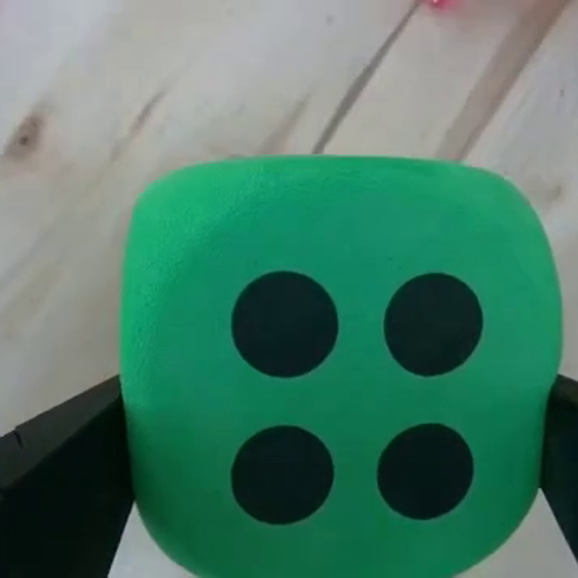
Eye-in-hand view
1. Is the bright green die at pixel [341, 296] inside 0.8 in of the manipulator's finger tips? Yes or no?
No
